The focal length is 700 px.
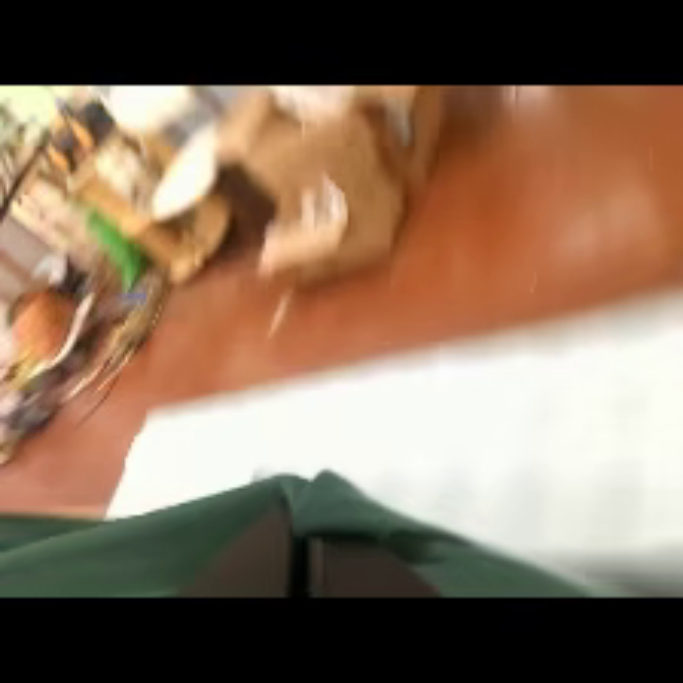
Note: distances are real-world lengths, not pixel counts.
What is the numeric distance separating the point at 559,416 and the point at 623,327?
0.098 metres

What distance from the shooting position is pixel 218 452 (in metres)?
0.922

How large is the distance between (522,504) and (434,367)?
0.652 ft

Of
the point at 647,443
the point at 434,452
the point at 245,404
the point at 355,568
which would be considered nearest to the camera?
the point at 355,568

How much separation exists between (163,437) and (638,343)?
66.4 centimetres

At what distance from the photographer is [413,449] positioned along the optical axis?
2.314 feet

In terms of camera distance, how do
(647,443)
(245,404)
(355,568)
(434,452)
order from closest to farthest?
(355,568), (647,443), (434,452), (245,404)

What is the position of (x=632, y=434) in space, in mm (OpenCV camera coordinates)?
(270, 43, 562)

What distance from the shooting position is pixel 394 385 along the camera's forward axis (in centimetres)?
77.4

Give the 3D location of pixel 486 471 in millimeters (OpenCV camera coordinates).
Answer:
(173, 82, 636)

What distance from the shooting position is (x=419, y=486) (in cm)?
67.6

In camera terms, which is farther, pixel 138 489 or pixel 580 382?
pixel 138 489

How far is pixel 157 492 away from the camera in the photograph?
96.4 centimetres

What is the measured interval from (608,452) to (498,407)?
0.117 meters

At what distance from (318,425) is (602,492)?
344 mm

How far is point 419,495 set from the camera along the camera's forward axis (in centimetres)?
67.1

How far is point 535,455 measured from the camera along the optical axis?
611 mm

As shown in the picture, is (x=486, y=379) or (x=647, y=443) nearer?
(x=647, y=443)

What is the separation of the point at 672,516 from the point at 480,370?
0.237 m

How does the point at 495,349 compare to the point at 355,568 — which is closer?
the point at 355,568

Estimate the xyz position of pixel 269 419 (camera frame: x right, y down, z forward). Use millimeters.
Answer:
(-33, 49, 888)

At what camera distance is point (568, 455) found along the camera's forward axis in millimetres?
590

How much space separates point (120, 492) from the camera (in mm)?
1024
